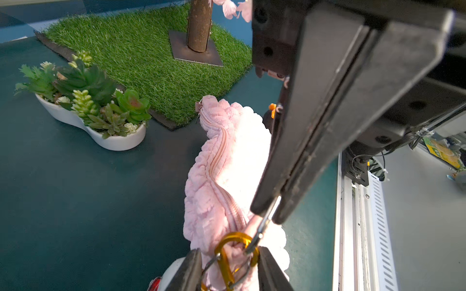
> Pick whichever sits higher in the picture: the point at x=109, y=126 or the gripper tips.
the point at x=109, y=126
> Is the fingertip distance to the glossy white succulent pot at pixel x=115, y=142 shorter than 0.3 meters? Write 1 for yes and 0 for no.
1
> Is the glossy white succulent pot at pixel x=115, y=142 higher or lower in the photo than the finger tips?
higher
